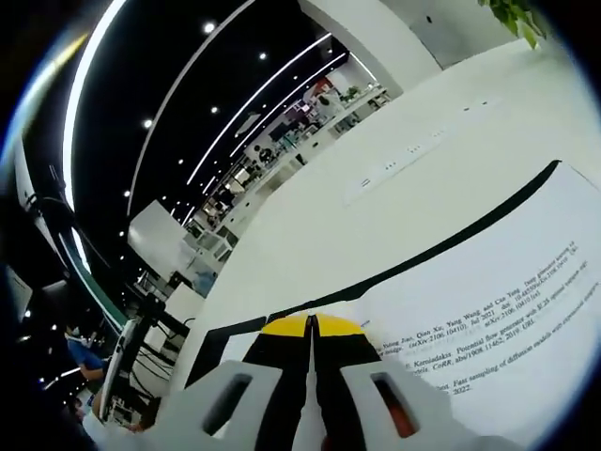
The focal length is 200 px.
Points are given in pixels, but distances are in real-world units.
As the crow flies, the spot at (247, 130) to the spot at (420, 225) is 622 centimeters.
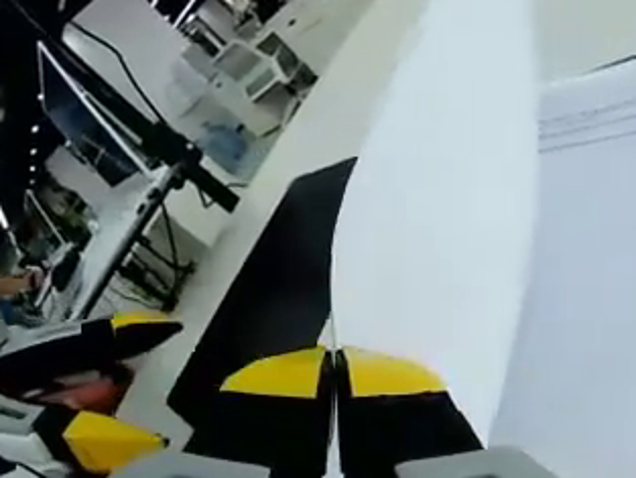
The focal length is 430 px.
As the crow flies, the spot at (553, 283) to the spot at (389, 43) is 57 centimeters.
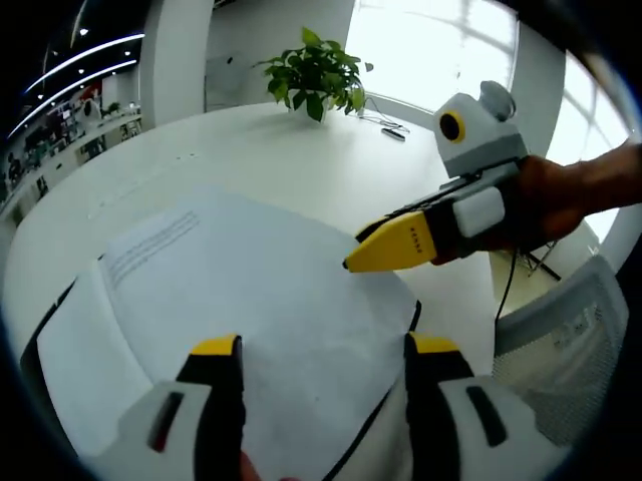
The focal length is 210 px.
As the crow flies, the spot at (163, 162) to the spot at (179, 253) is 32 centimeters.
